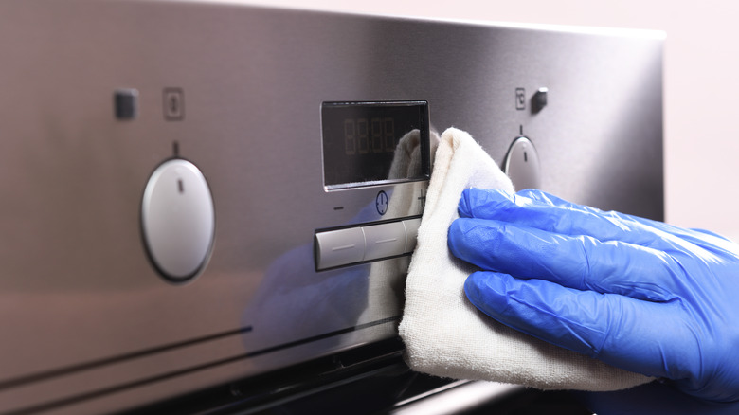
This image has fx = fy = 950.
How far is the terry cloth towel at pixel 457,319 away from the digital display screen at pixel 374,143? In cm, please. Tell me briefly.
Roughly 8.7 centimetres in a straight line.
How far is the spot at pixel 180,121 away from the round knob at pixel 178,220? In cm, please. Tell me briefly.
Roughly 3.7 centimetres in a straight line.
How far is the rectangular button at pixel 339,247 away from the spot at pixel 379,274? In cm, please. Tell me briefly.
Roughly 2.8 centimetres in a straight line.
